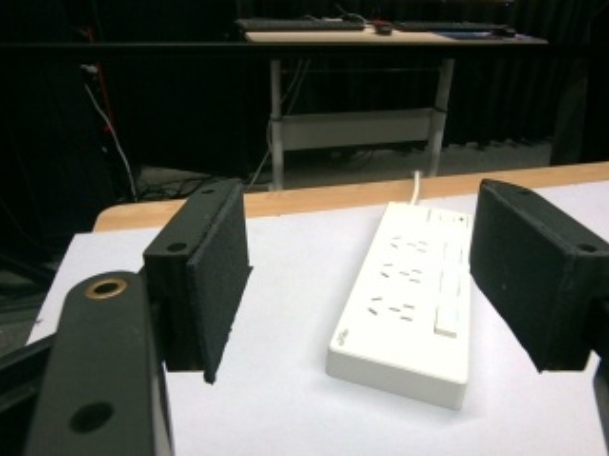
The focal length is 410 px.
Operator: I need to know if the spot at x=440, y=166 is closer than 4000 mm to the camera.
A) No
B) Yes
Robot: B)
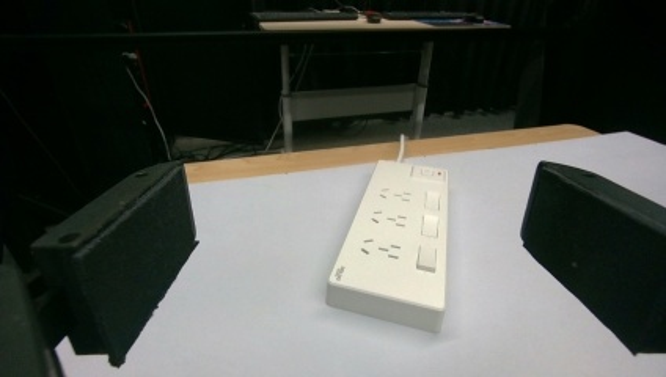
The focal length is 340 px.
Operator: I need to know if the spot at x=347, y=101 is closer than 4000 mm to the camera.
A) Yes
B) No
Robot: A)
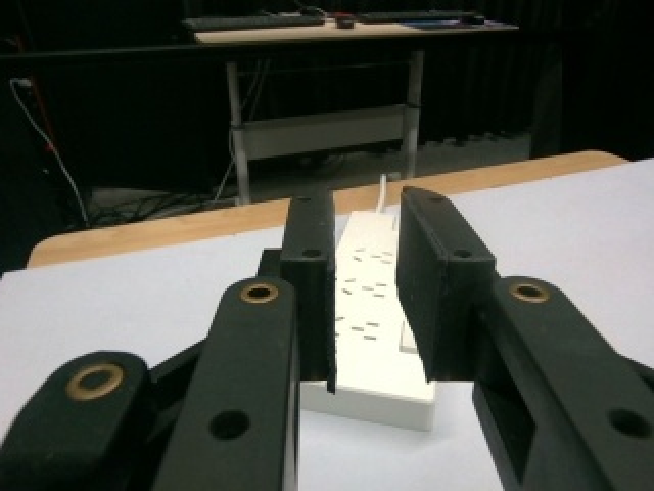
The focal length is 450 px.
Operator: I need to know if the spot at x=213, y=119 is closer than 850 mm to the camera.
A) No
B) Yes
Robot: A)
